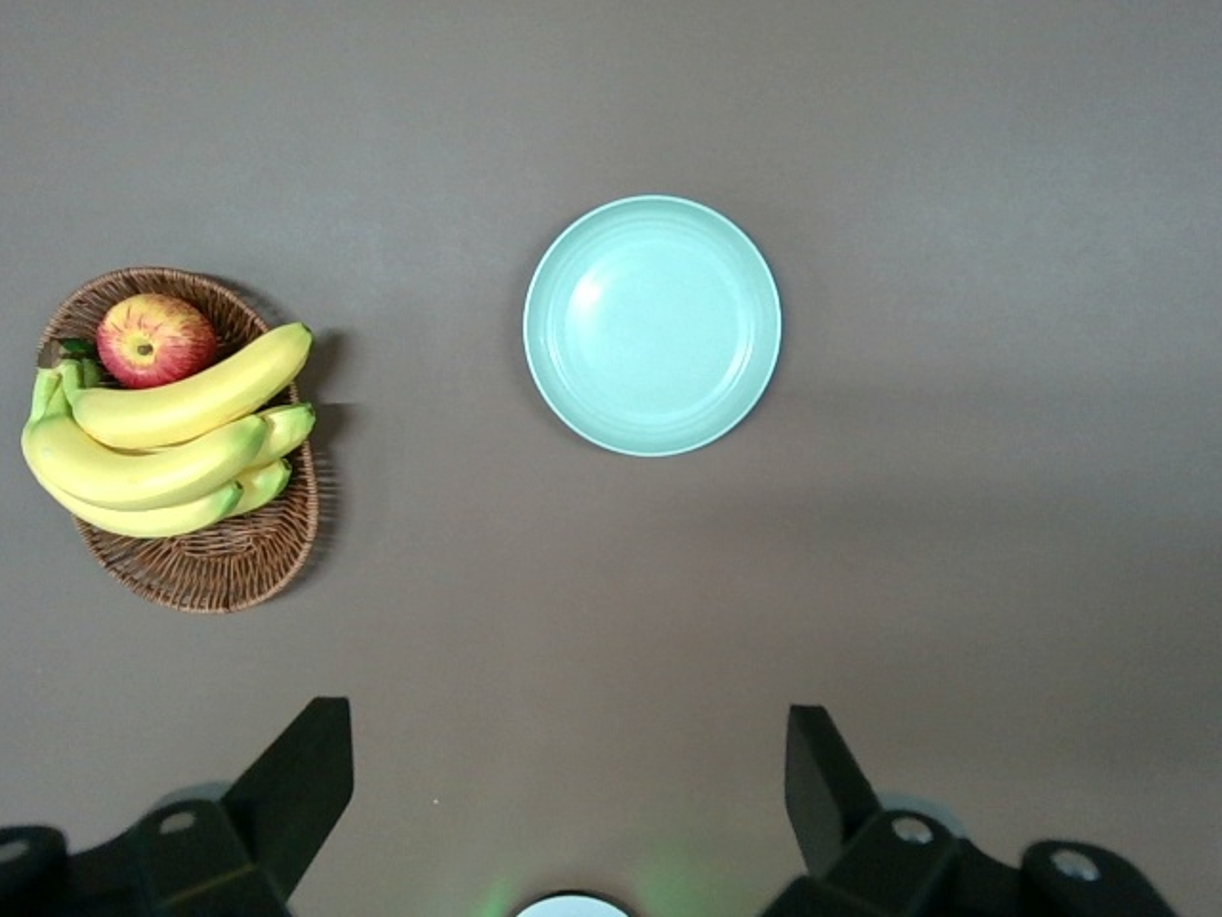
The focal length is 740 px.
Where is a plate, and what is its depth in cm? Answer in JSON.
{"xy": [652, 323], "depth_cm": 58.7}
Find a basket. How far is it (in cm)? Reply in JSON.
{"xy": [222, 568], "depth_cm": 62.5}
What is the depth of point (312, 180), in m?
0.572
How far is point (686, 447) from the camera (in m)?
0.592
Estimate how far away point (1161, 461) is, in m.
0.612
